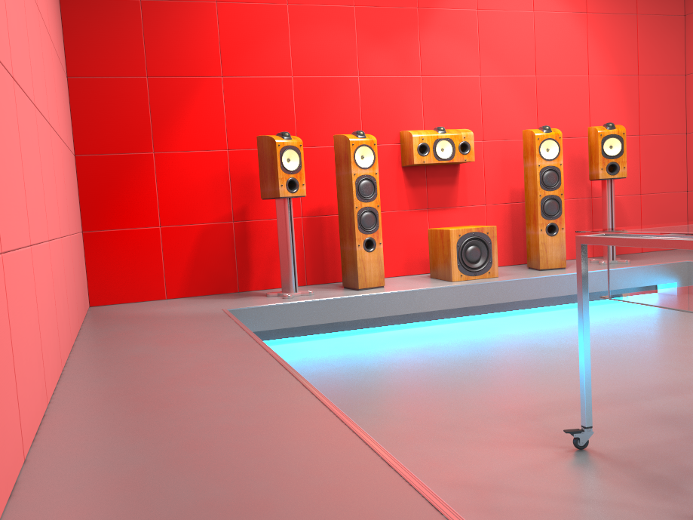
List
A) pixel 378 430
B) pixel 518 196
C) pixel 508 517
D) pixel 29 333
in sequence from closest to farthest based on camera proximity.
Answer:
1. pixel 508 517
2. pixel 29 333
3. pixel 378 430
4. pixel 518 196

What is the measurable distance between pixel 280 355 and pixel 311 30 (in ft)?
7.90

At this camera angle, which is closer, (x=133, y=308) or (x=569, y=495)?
(x=569, y=495)

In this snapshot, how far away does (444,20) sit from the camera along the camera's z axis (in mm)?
5113

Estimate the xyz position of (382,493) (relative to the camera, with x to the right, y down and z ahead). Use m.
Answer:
(0.07, 0.45, 1.30)

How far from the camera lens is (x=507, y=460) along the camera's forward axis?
207 cm

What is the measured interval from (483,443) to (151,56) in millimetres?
3460

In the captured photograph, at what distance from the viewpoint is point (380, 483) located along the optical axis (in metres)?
1.35

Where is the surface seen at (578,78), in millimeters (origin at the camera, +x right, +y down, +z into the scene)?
(1897, -1478, 5515)

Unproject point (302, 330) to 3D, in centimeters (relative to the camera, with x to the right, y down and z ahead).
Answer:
(-28, 46, 428)

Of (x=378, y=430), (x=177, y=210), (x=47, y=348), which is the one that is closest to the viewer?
(x=47, y=348)

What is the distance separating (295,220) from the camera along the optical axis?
15.9 ft

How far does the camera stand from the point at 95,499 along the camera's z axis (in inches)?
53.0

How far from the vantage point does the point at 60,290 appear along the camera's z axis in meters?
2.74

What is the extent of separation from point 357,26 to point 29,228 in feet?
11.3

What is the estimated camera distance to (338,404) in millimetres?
2745

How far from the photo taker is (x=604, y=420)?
238 cm

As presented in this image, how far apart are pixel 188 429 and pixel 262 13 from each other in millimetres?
3640

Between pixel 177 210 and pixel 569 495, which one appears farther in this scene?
pixel 177 210

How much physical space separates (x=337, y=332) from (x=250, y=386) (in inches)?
86.2

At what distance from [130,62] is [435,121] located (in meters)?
2.24

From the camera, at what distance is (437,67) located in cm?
512

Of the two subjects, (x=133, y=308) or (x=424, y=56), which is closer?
(x=133, y=308)
